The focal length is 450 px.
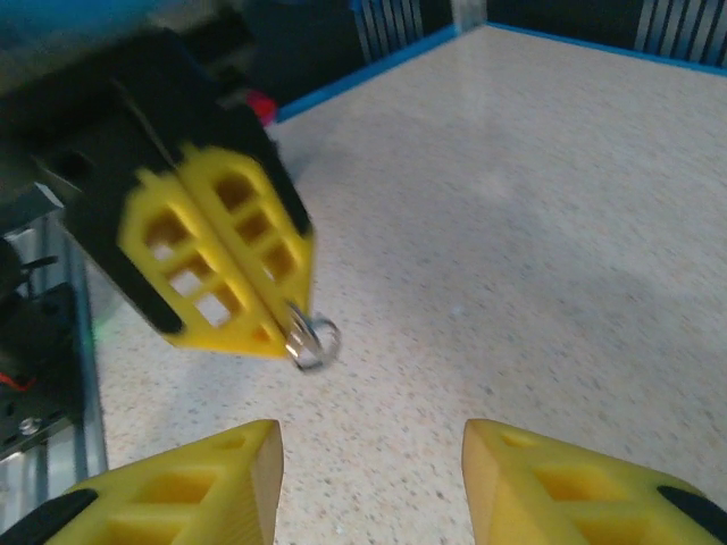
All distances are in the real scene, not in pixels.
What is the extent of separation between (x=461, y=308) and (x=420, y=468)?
0.128 metres

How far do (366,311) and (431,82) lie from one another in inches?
16.73

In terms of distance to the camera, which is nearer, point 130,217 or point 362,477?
point 130,217

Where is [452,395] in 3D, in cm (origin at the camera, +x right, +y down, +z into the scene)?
(5.9, 8.0, 30.0)

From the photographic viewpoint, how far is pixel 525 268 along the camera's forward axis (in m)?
0.361

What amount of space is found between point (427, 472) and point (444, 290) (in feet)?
0.486

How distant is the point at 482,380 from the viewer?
303mm

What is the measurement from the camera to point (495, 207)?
0.422 meters

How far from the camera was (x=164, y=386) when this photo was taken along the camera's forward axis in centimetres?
36.6

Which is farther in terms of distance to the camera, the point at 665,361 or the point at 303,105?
the point at 303,105

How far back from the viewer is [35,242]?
59.3 cm

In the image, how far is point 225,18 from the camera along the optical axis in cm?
12.5

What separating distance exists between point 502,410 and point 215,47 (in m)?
0.255

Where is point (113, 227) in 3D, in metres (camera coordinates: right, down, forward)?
(-0.055, -0.011, 0.096)

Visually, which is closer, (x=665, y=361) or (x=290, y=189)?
(x=290, y=189)

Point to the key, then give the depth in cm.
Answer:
(303,336), 12.0 cm

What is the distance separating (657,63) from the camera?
0.536m

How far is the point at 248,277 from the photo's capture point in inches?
4.60
